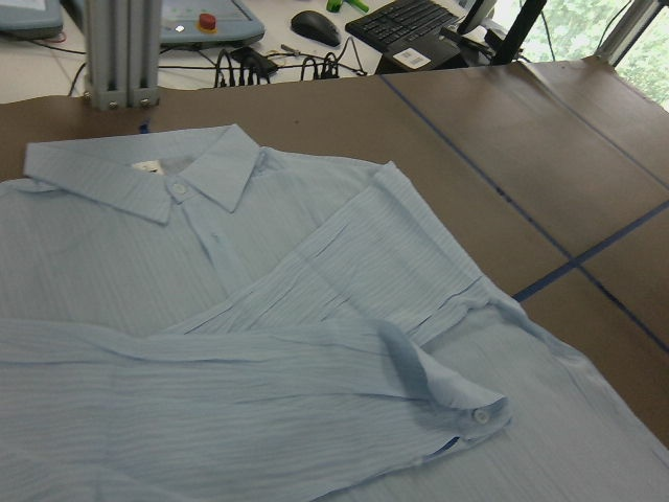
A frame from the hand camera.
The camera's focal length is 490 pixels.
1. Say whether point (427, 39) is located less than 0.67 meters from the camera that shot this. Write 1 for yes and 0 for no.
0
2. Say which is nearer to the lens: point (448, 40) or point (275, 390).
point (275, 390)
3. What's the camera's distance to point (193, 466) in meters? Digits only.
0.289
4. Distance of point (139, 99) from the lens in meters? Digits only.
0.473
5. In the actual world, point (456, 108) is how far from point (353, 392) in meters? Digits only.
0.455
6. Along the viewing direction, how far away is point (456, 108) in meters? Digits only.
0.660
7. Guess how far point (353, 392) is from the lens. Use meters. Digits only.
0.350
